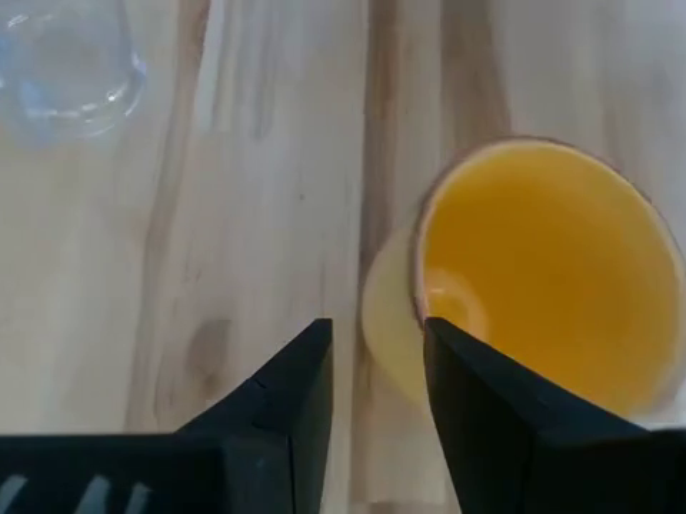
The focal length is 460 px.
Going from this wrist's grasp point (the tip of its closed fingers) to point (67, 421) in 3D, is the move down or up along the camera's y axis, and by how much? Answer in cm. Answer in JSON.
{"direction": "down", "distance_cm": 4.8}

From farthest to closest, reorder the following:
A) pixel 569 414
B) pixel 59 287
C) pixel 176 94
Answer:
pixel 176 94
pixel 59 287
pixel 569 414

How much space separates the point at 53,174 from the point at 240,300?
0.102 m

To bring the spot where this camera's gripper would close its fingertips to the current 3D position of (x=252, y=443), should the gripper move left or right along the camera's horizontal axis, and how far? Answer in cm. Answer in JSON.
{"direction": "left", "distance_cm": 1.8}

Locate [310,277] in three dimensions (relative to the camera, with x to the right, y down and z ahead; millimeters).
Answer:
(-15, 10, 219)

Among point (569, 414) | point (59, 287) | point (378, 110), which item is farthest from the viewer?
point (378, 110)

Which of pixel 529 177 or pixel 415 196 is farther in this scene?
pixel 415 196

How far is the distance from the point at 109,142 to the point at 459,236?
16.6cm

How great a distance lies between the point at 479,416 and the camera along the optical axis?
74 mm

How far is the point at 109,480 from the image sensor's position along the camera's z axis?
3.6 cm

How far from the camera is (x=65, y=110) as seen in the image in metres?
0.215

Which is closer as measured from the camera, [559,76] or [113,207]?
[113,207]

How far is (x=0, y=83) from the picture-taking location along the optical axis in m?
0.212

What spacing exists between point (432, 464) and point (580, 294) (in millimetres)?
103

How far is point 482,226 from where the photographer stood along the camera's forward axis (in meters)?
0.176

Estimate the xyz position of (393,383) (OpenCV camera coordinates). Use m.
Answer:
(0.023, 0.058, 0.214)

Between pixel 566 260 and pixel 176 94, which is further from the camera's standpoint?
pixel 176 94

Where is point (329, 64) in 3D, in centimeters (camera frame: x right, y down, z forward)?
(-0.7, -10.5, 25.3)

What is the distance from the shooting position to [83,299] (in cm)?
19.6

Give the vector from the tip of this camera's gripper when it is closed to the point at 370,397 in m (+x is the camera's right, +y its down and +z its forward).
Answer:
(0.003, 0.045, 0.102)

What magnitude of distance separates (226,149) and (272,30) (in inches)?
3.01

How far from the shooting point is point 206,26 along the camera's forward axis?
0.798 ft

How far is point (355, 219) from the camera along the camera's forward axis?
0.232m

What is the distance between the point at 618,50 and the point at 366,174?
203 mm

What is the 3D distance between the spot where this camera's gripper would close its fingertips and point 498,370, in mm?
36

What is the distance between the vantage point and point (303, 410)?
0.215 ft

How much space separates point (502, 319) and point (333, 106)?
0.138 m
